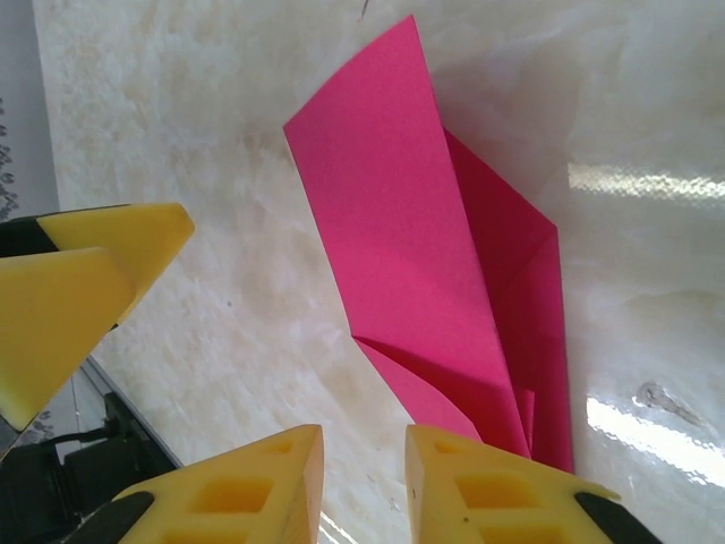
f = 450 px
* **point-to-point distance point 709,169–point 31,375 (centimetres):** 15.4
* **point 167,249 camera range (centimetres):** 19.5
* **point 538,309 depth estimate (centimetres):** 13.6
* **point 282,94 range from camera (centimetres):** 20.6
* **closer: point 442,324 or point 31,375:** point 31,375
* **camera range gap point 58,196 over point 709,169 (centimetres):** 44.3
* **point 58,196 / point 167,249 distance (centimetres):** 46.4
